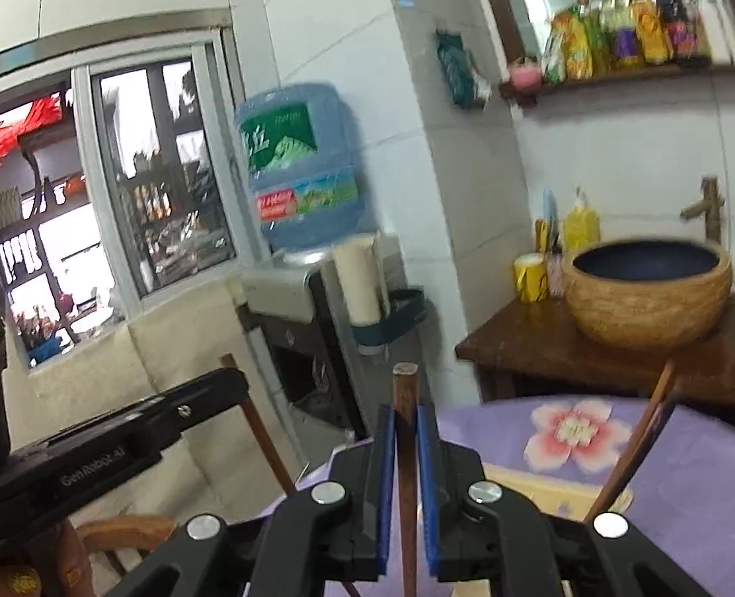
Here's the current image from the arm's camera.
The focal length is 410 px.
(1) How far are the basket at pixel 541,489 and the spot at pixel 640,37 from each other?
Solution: 95.5 cm
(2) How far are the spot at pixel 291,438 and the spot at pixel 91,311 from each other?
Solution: 71.5 cm
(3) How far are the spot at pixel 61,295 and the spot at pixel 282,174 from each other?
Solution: 69.7 cm
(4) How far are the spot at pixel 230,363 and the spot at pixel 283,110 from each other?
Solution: 76.5 cm
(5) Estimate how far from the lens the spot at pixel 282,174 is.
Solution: 85.4 cm
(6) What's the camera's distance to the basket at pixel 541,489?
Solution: 27.6 cm
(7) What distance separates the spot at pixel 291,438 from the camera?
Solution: 120.5 cm
